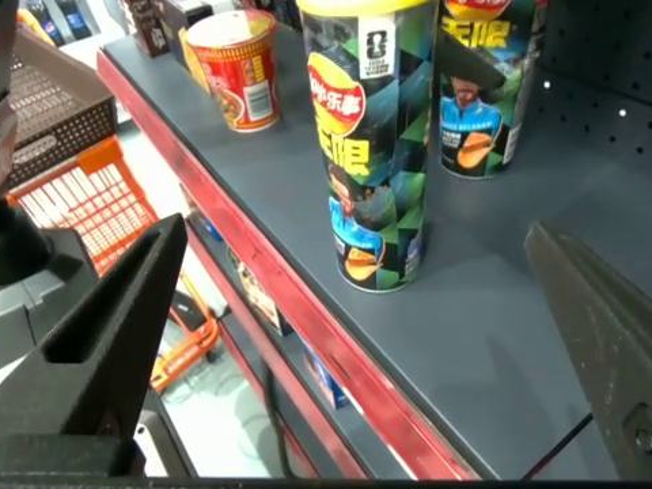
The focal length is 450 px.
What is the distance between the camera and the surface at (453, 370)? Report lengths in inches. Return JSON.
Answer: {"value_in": 11.4}
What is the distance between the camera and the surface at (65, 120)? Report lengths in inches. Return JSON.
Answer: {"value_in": 28.6}
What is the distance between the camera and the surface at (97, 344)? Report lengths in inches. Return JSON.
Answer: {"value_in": 3.3}
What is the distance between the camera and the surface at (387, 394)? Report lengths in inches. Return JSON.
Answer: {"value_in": 11.4}
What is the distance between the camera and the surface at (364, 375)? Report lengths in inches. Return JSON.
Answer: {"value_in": 12.0}
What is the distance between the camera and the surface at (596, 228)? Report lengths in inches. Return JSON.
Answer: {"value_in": 14.1}
